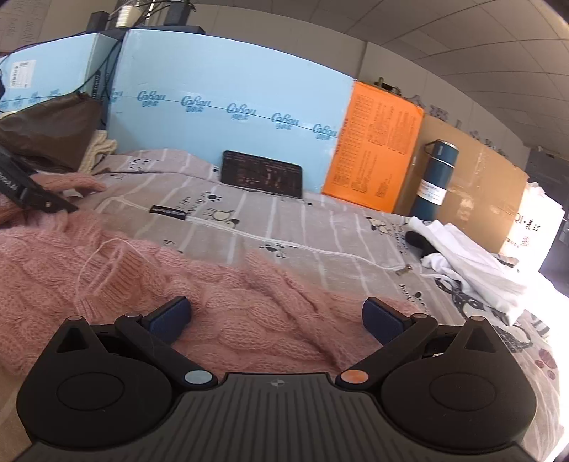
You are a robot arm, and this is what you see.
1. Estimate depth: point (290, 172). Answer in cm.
Approximately 50.4 centimeters.
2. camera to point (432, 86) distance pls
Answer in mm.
About 3335 millimeters.
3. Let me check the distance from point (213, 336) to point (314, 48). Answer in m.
Around 4.271 meters, point to point.
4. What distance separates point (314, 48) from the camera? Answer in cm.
Maybe 321.9 centimeters.
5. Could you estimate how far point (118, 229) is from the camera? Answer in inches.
Roughly 8.5 inches from the viewpoint.
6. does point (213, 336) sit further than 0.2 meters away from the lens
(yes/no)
No
